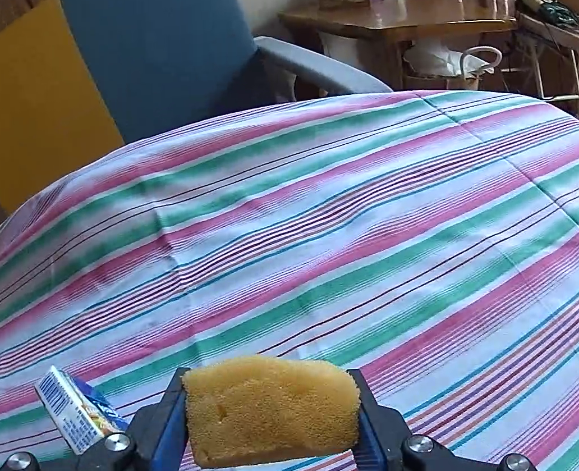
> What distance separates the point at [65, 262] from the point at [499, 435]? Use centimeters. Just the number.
37.8
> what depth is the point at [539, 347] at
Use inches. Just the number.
6.7
